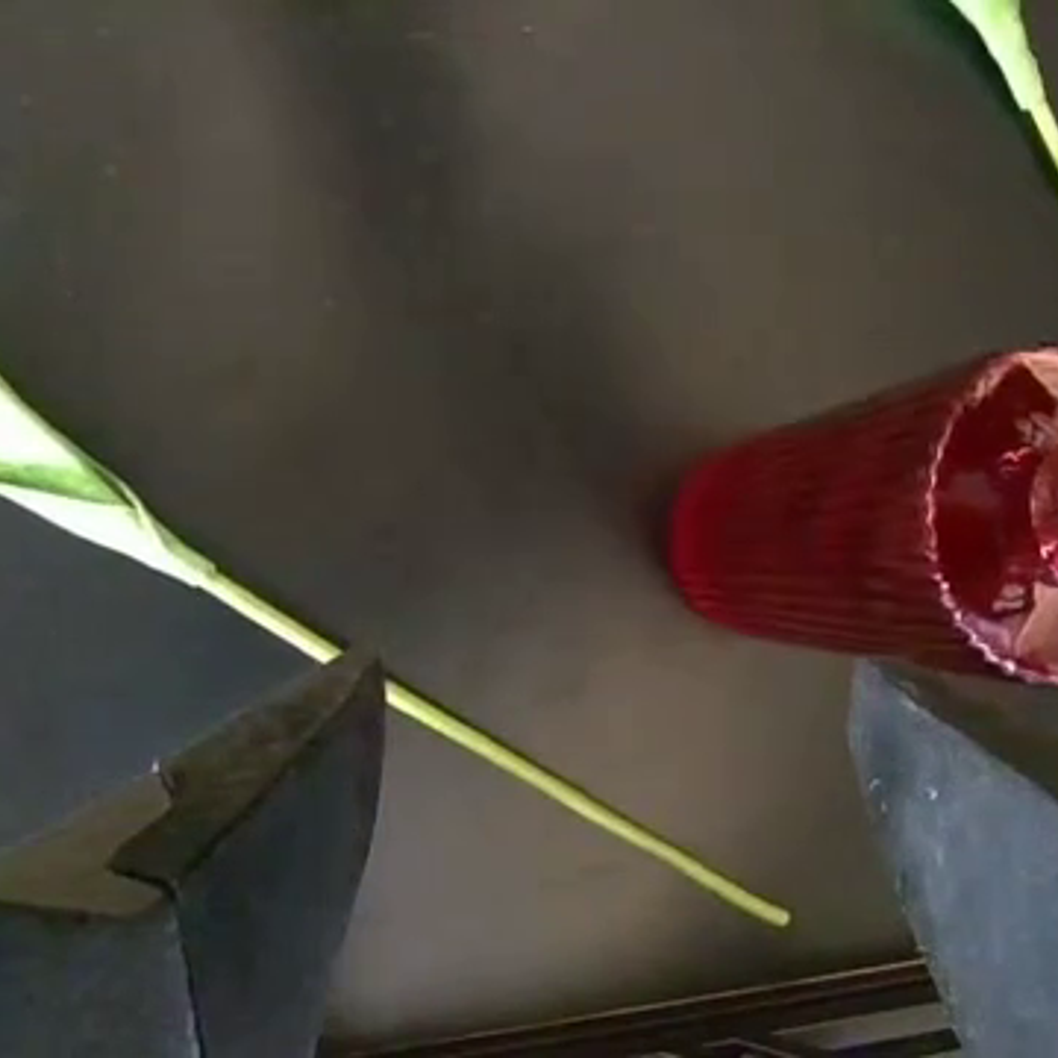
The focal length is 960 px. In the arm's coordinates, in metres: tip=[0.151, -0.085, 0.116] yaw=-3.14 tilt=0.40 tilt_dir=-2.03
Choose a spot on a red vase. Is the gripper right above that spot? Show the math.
Red vase: at (891, 530)
Where the gripper would land: (490, 619)
Error right in the image ≈ 0.051 m
Error up in the image ≈ 0.020 m
Image right, in the arm's axes = (cos(yaw), sin(yaw)) = (cos(-3.14), sin(-3.14)) = (-1.000, -0.002)
Image up, in the arm's axes = (-sin(yaw), cos(yaw)) = (0.002, -1.000)
Move = error right · image right + error up · image up = 0.051 · (-1.000, -0.002) + 0.020 · (0.002, -1.000) = (-0.051, -0.020) m
Goal = tip + move = (0.151, -0.085) + (-0.051, -0.020) = (0.100, -0.105) m
Distance to move = √((-0.051)² + (-0.020)²) = 0.055 m
Lined up (within 0.02 m)? 0.055 ≥ 0.02, so no
